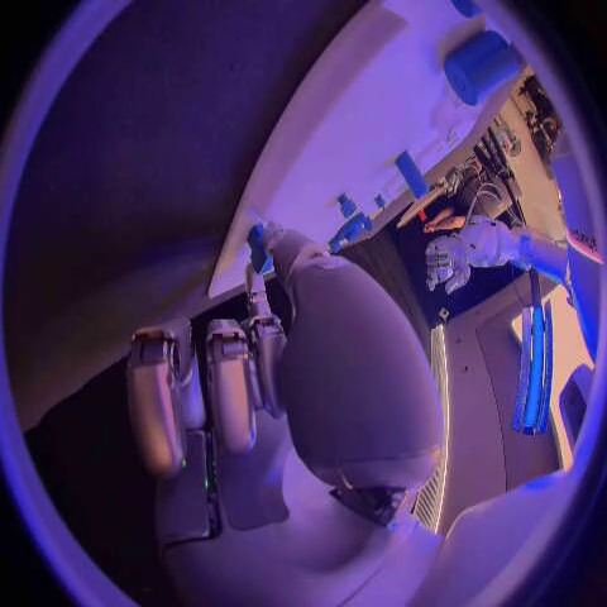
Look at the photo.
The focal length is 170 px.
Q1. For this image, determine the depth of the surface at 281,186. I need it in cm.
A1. 8 cm from the camera.

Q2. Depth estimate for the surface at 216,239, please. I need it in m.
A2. The depth is 0.12 m.

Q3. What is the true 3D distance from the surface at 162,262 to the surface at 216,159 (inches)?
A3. About 3 in apart.

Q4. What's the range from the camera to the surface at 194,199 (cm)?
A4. It's about 8 cm away.

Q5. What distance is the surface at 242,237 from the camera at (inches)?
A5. The surface at 242,237 sits about 5 in away.

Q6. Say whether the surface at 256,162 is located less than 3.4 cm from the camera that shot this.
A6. Nope.

